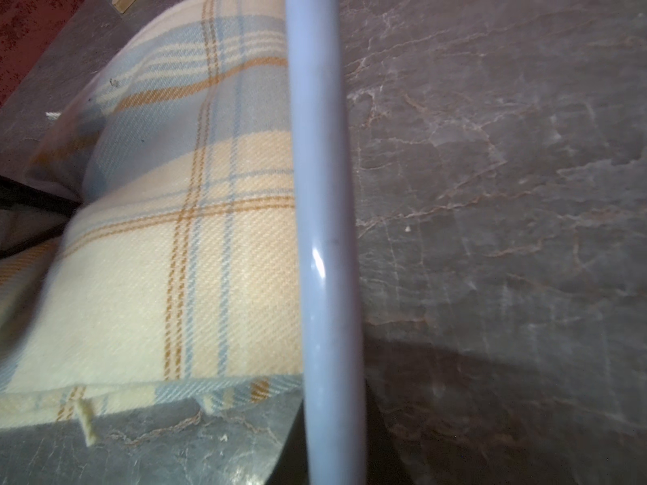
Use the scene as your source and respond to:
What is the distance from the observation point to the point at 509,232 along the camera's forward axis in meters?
0.118

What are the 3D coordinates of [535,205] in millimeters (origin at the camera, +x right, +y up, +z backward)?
(95, 16, -118)

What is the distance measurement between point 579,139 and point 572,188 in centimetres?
2.5

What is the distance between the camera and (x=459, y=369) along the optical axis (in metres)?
0.107

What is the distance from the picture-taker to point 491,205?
0.124 m

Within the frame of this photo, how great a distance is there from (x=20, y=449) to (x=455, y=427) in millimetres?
243

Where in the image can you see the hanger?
(320, 210)

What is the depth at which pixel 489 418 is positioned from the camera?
0.098m

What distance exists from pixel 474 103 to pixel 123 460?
0.834 ft

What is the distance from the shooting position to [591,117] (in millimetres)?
122

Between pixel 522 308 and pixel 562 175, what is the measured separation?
61 mm

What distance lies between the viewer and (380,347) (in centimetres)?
12.0

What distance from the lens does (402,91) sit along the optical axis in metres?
0.169

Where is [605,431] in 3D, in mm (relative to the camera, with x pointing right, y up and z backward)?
(93, -58, -86)

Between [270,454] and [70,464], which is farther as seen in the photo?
[70,464]

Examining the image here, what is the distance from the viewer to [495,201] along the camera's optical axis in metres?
0.124

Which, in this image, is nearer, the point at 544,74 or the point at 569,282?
the point at 569,282

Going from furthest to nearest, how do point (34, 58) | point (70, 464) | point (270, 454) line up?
1. point (34, 58)
2. point (70, 464)
3. point (270, 454)
